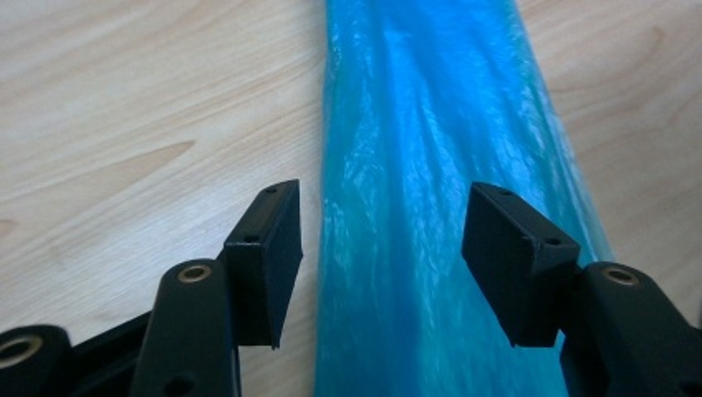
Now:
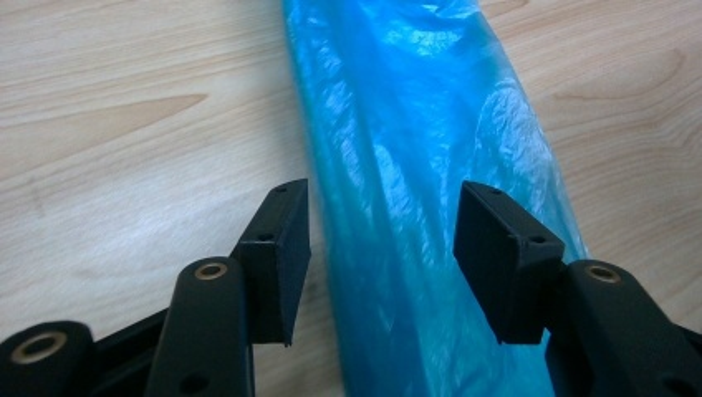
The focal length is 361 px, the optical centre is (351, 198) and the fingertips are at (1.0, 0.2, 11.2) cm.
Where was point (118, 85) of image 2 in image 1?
[116, 143]
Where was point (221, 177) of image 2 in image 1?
[214, 215]
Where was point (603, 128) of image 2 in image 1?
[582, 118]
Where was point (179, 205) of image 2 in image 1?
[179, 246]
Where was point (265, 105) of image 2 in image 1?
[249, 142]
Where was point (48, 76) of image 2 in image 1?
[57, 144]
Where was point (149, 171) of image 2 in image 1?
[150, 218]
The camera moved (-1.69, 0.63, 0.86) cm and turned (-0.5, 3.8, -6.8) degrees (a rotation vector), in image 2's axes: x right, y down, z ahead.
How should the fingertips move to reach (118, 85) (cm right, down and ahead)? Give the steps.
Match in image 1: (116, 143)
Lens distortion: small
With the camera's turn undone = (116, 143) rotated by (0.5, -3.8, 6.8) degrees = (89, 107)
Parallax in x = 89 − 118 = -29 px
Pixels from centre = 89 − 351 = -262 px
Depth = (focal length × move right − pixels from centre × move ahead) ÷ parallax = (361 × (-1.69) − (-262) × 0.86) ÷ (-29) = (-610.09 − (-225.32)) ÷ (-29) = -384.77 ÷ (-29) = 13.3 cm
Right of the camera = (x − centre x) × depth ÷ focal length = (118 − 351) × 13.3 ÷ 361 = -8.6 cm
Down from the camera = (y − centre y) × depth ÷ focal length = (85 − 198) × 13.3 ÷ 361 = -4.2 cm
Offset = (right, down, depth) − fingertips = (-8.6, -4.2, 13.3) − (1.0, 0.2, 11.2) = (-9.6, -4.4, 2.1) cm
Between the fingers? no
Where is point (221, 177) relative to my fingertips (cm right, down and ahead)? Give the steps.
Match in image 1: (214, 215)
Lens distortion: small
With the camera's turn undone = (214, 215) rotated by (0.5, -3.8, 6.8) degrees = (185, 194)
Parallax in x = 185 − 221 = -36 px
Pixels from centre = 185 − 351 = -166 px
Depth = (focal length × move right − pixels from centre × move ahead) ÷ parallax = (361 × (-1.69) − (-166) × 0.86) ÷ (-36) = (-610.09 − (-142.76)) ÷ (-36) = -467.33 ÷ (-36) = 13.0 cm
Right of the camera = (x − centre x) × depth ÷ focal length = (221 − 351) × 13.0 ÷ 361 = -4.7 cm
Down from the camera = (y − centre y) × depth ÷ focal length = (177 − 198) × 13.0 ÷ 361 = -0.8 cm
Offset = (right, down, depth) − fingertips = (-4.7, -0.8, 13.0) − (1.0, 0.2, 11.2) = (-5.7, -1.0, 1.8) cm
Between the fingers? no
